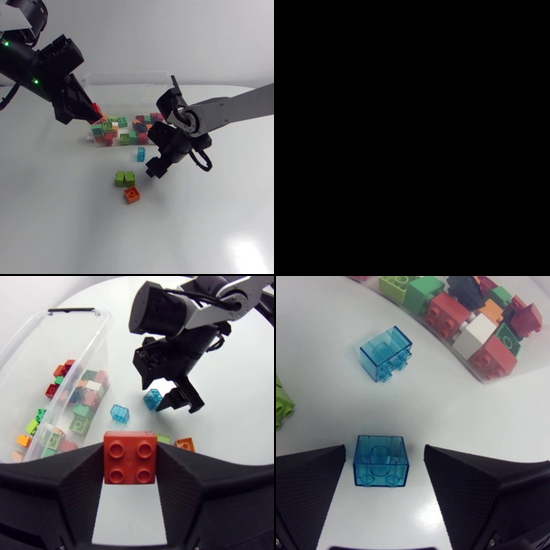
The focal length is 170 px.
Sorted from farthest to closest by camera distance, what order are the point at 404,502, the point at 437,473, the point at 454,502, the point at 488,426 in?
the point at 488,426 > the point at 404,502 > the point at 437,473 > the point at 454,502

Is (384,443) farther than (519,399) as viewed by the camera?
No

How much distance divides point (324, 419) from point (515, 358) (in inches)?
5.78

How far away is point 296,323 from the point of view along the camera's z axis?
4.88 inches

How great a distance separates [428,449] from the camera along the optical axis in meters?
0.111

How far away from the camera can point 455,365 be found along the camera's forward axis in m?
0.151

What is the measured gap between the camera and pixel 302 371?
0.120m

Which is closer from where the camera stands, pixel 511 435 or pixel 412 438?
pixel 412 438

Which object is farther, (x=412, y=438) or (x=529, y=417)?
(x=529, y=417)

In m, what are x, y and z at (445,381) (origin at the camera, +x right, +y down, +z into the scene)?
(0.028, -0.027, 0.146)

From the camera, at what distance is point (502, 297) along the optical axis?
0.233 feet

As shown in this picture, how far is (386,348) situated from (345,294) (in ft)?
0.329

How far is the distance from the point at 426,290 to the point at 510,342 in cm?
7.1

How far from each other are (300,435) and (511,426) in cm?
19.2

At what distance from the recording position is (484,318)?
3.75 inches

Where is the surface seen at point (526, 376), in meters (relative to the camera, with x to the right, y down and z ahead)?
(0.138, -0.040, 0.173)

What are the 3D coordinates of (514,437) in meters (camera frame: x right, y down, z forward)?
(0.106, 0.026, 0.156)

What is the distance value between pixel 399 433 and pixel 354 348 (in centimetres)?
8.1

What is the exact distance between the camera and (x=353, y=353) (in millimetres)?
132

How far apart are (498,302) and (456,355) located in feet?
0.251

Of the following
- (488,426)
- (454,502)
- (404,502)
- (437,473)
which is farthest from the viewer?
(488,426)

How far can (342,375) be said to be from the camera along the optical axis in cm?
12.8

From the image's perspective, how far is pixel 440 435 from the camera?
0.138 metres
